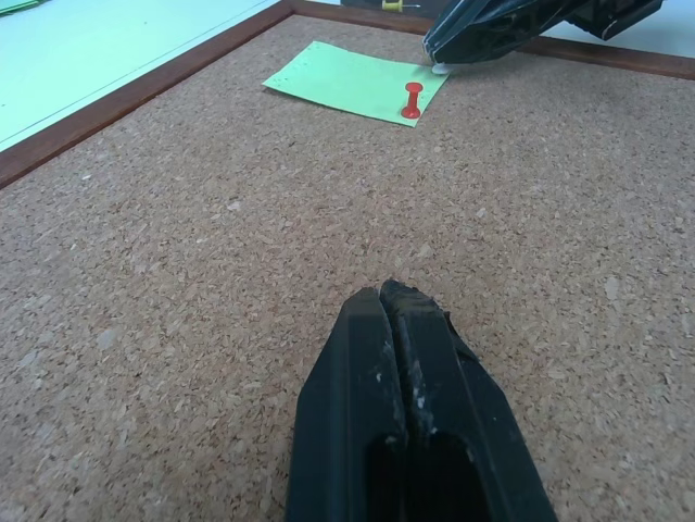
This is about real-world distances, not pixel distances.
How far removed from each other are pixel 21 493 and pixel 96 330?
3.7cm

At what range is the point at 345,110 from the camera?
0.579 feet

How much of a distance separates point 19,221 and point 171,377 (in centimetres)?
8.5

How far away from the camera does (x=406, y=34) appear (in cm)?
23.4

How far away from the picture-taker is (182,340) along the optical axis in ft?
0.34

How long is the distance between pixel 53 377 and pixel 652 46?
1.002 feet

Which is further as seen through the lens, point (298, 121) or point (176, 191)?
point (298, 121)

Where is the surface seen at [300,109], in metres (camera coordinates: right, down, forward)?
(-0.021, -0.065, 0.179)

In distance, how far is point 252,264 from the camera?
4.77 inches

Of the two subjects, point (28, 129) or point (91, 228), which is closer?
point (91, 228)

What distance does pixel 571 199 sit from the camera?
0.450 ft

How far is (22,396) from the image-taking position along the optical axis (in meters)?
0.10

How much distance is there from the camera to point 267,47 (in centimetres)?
22.3

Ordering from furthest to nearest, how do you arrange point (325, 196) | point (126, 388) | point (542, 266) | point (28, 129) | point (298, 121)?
1. point (28, 129)
2. point (298, 121)
3. point (325, 196)
4. point (542, 266)
5. point (126, 388)

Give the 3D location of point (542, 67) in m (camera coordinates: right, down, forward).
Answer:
(0.090, -0.093, 0.201)

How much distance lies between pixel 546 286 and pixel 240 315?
0.264 feet

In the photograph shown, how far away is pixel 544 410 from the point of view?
92 millimetres

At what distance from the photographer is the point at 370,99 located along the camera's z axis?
0.18 m

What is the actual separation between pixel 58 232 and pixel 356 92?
12.6 cm

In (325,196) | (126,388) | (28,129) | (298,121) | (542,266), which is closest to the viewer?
(126,388)

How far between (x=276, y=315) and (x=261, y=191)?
0.168ft

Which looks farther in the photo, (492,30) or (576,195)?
(492,30)

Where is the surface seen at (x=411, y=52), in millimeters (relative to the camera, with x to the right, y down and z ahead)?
(31, -107, 215)
